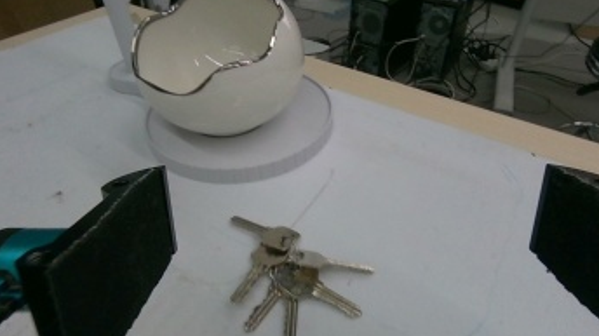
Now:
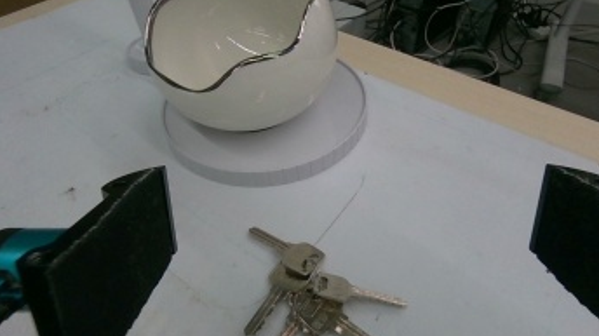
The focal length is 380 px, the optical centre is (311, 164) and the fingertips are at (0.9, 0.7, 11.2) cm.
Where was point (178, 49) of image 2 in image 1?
[162, 63]
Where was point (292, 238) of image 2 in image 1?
[271, 223]
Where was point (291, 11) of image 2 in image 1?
[262, 31]
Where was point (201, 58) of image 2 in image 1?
[181, 73]
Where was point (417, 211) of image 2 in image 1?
[381, 197]
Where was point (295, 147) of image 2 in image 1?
[268, 147]
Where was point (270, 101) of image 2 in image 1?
[246, 106]
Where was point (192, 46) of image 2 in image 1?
[174, 61]
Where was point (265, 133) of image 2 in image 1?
[240, 137]
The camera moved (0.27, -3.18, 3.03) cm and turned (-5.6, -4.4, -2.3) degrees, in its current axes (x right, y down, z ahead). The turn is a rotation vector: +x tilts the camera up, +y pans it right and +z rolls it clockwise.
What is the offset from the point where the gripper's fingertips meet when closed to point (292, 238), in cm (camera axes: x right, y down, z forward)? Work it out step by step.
Match in image 1: (271, 223)
Lens distortion: small
Corrected for the turn = (271, 223) rotated by (5.6, 4.4, 2.3) degrees = (299, 184)
Disparity in y = 184 − 238 = -54 px
Pixels from centre = 184 − 164 = 20 px
Depth = (focal length × move down − pixels from centre × move ahead) ÷ disparity = (380 × (-3.18) − 20 × 3.03) ÷ (-54) = (-1208.4 − 60.6) ÷ (-54) = -1269 ÷ (-54) = 23.5 cm
Right of the camera = (x − centre x) × depth ÷ focal length = (292 − 311) × 23.5 ÷ 380 = -1.2 cm
Down from the camera = (y − centre y) × depth ÷ focal length = (238 − 164) × 23.5 ÷ 380 = 4.6 cm
Offset = (right, down, depth) − fingertips = (-1.2, 4.6, 23.5) − (0.9, 0.7, 11.2) = (-2.1, 3.9, 12.3) cm
Between the fingers? no
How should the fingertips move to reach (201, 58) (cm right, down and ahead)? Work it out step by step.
Match in image 1: (181, 73)
Lens distortion: small
Corrected for the turn = (181, 73) rotated by (5.6, 4.4, 2.3) degrees = (214, 31)
Disparity in y = 31 − 58 = -27 px
Pixels from centre = 31 − 164 = -133 px
Depth = (focal length × move down − pixels from centre × move ahead) ÷ disparity = (380 × (-3.18) − (-133) × 3.03) ÷ (-27) = (-1208.4 − (-402.99)) ÷ (-27) = -805.41 ÷ (-27) = 29.8 cm
Right of the camera = (x − centre x) × depth ÷ focal length = (201 − 311) × 29.8 ÷ 380 = -8.6 cm
Down from the camera = (y − centre y) × depth ÷ focal length = (58 − 164) × 29.8 ÷ 380 = -8.3 cm
Offset = (right, down, depth) − fingertips = (-8.6, -8.3, 29.8) − (0.9, 0.7, 11.2) = (-9.5, -9.0, 18.6) cm
Between the fingers? no
